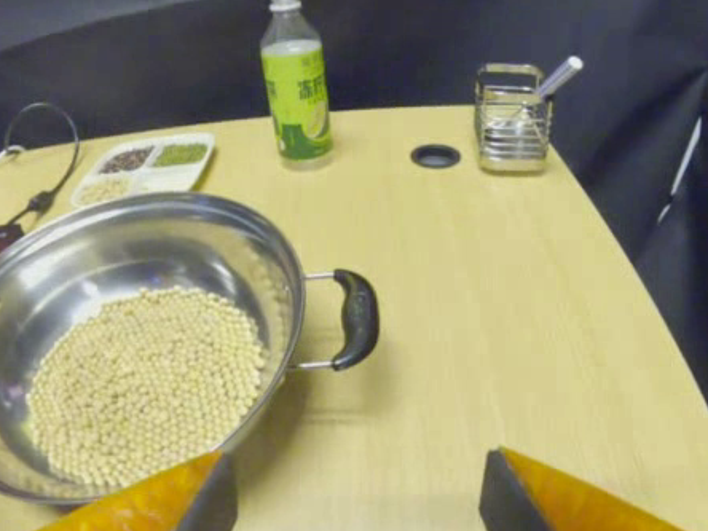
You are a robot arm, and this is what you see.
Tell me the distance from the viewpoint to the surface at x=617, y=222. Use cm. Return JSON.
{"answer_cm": 95.8}
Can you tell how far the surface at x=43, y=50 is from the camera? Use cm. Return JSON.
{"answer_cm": 66.1}
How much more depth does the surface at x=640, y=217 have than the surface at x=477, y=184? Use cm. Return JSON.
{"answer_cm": 43.2}
